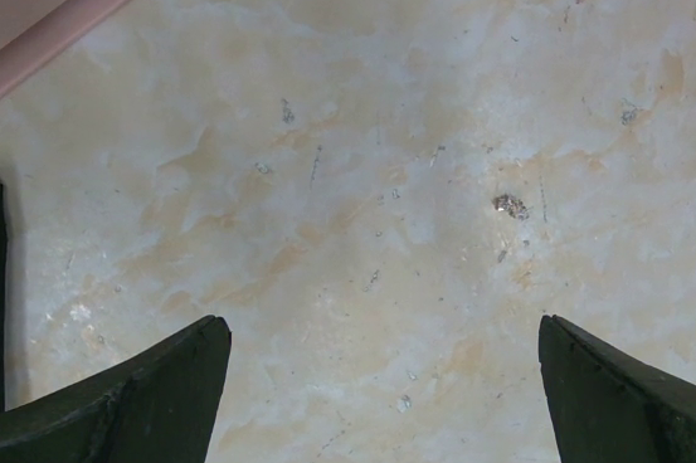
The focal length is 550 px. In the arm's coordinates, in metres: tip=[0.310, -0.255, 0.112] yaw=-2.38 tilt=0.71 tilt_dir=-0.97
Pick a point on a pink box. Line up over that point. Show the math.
Pink box: pixel (18, 5)
Going straight down, the gripper lands at: (352, 266)
Error right in the image ~ -0.102 m
Error up in the image ~ 0.090 m
Image right, in the arm's axes = (cos(yaw), sin(yaw)) = (cos(-2.38), sin(-2.38)) = (-0.724, -0.690)
Image up, in the arm's axes = (-sin(yaw), cos(yaw)) = (0.690, -0.724)
Move = error right * image right + error up * image up = -0.102 * (-0.724, -0.690) + 0.090 * (0.690, -0.724) = (0.136, 0.005) m
Goal = tip + move = (0.310, -0.255) + (0.136, 0.005) = (0.446, -0.250) m
Length of the move = sqrt(0.136**2 + 0.005**2) = 0.136 m
Lined up before moving (within 0.02 m)? 0.136 >= 0.02, so no
